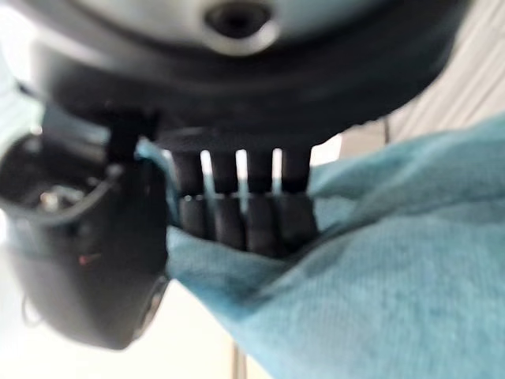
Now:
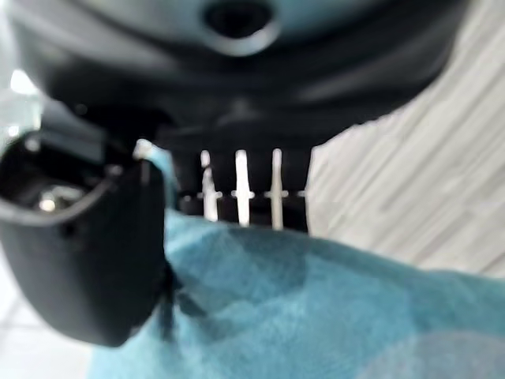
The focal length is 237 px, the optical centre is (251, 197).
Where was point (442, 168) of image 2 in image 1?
out of view
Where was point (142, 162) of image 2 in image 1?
on the gripper
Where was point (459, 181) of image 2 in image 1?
out of view
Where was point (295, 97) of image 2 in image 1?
on the gripper
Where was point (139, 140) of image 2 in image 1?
on the gripper
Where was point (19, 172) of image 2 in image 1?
on the gripper
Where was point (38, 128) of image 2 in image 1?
on the gripper
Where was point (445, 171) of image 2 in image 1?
out of view
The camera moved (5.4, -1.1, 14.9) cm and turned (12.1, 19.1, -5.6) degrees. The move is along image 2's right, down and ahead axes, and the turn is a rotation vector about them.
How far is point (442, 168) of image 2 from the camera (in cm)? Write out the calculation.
Match in image 1: out of view, so can't triangulate
Depth by eye ≈ 67.8 cm
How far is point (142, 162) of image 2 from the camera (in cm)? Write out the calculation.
Match in image 1: it moves with the camera, so can't triangulate
Depth by eye ≈ 7.5 cm
